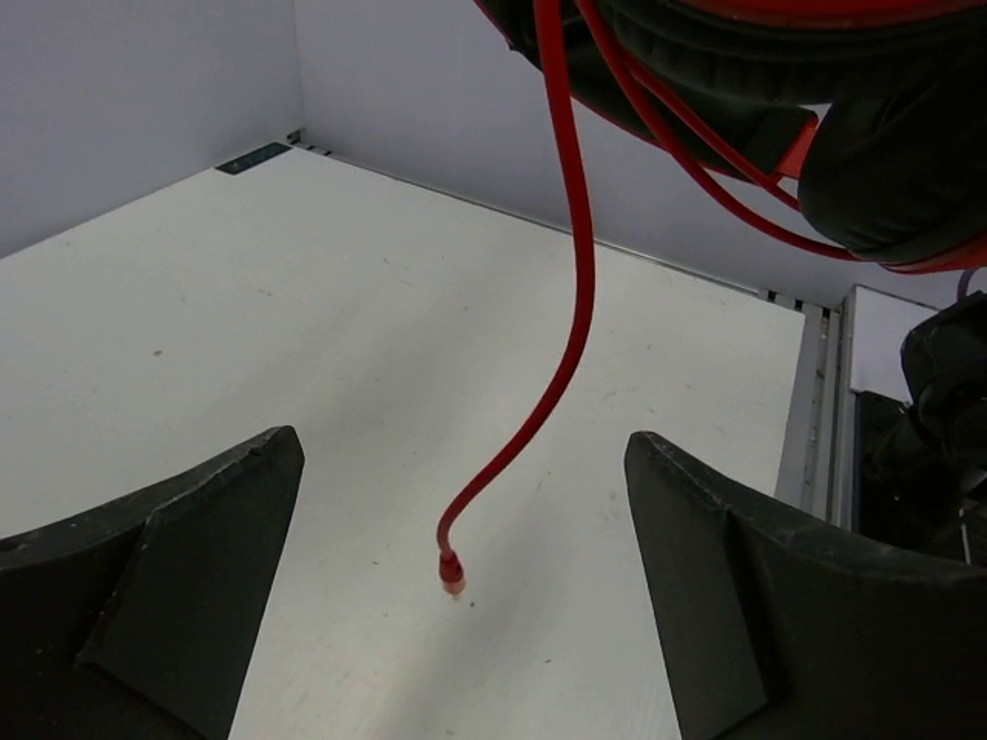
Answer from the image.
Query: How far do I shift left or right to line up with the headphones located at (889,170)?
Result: 0.081 m right
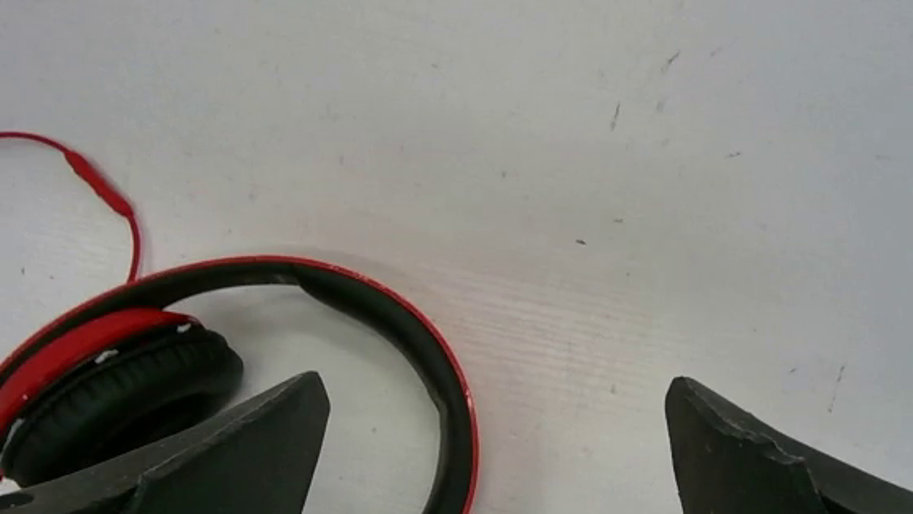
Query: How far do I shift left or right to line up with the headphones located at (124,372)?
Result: 0.141 m left
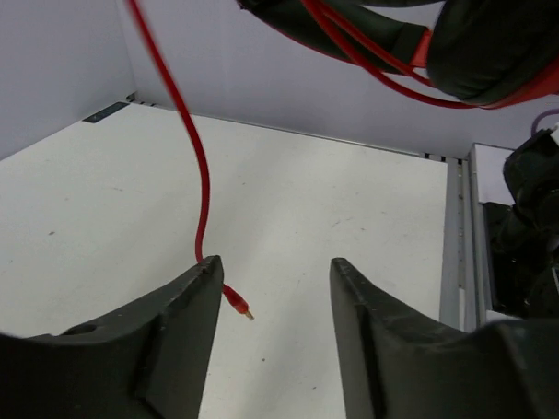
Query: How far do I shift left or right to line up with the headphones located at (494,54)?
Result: 0.068 m right
